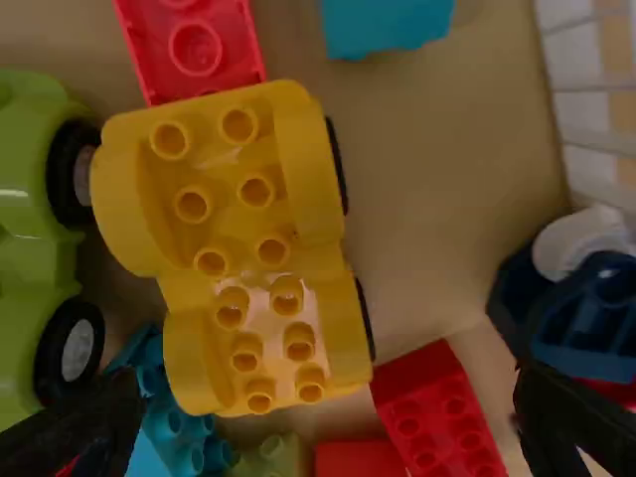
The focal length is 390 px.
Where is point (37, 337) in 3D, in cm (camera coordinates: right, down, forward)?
(-7.2, 2.4, 9.6)

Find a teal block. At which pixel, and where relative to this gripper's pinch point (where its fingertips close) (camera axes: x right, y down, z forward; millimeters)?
[388,22], offset (15, -90, 2)

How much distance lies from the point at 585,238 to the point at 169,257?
11.0cm

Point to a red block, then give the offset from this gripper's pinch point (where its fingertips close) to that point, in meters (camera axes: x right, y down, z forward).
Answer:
(189, 45), offset (-0.036, -0.085, 0.005)

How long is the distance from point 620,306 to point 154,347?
0.14 meters

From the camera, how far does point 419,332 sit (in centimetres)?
14.3

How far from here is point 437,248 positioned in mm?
133

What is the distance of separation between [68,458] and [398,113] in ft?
0.38

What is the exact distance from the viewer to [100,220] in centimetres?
8.7

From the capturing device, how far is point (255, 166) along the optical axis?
9.2 cm

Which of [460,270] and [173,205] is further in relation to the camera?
[460,270]

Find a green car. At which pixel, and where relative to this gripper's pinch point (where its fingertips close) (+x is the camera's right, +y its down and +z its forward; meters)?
(25, 258), offset (-0.077, -0.030, 0.002)

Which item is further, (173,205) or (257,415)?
(257,415)

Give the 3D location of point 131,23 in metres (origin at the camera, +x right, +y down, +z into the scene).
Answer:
(-0.048, -0.054, 0.094)

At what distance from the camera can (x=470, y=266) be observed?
13.6 cm

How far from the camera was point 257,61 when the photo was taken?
9.8cm

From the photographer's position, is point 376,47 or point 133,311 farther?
point 133,311

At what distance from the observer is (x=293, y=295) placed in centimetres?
10.5

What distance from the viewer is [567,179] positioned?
0.411ft

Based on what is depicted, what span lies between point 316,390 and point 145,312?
6.6cm
